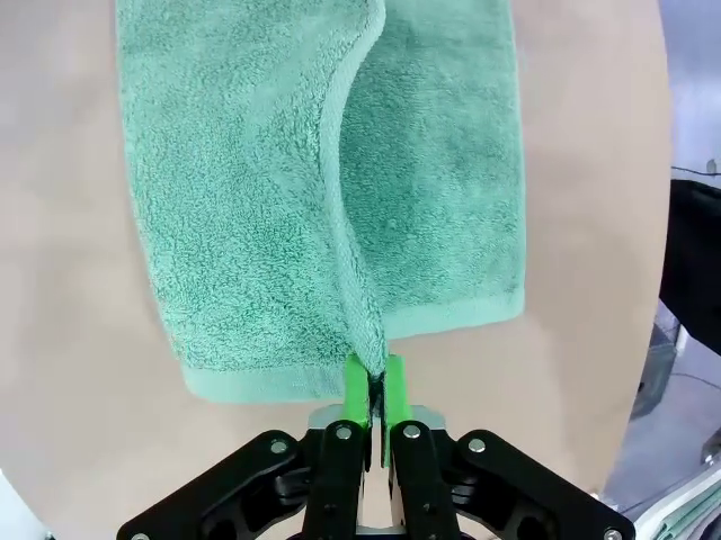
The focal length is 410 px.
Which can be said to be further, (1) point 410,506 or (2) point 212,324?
(2) point 212,324

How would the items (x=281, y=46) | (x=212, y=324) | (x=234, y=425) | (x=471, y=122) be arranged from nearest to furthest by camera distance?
(x=281, y=46) → (x=471, y=122) → (x=212, y=324) → (x=234, y=425)

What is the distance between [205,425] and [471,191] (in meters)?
0.217

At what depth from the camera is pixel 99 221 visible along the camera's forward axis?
0.190 m

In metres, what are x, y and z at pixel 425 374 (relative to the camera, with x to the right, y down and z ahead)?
(0.039, 0.060, 0.245)

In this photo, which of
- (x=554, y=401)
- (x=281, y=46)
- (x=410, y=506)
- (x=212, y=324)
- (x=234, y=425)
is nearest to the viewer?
(x=410, y=506)

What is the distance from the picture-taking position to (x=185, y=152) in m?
0.169

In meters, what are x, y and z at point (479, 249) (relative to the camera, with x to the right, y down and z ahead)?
(0.065, -0.015, 0.219)

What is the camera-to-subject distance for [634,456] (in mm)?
1712

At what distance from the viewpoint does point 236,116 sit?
0.547ft

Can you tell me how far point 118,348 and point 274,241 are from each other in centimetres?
12.3

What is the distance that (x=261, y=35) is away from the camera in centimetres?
16.2

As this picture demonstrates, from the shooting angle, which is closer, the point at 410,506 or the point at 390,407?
the point at 410,506

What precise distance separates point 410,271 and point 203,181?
116mm

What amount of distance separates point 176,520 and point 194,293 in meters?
0.150

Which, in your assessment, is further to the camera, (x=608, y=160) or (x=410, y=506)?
(x=608, y=160)

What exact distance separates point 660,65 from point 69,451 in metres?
0.516

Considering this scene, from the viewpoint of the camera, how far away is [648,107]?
0.661 ft

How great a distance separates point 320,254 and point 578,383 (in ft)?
0.700

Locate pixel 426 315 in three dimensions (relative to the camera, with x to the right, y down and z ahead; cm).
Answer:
(3.6, 2.2, 22.9)

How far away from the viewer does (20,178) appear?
0.173 m

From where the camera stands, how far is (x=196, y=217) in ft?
0.603

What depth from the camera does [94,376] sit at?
0.726 ft
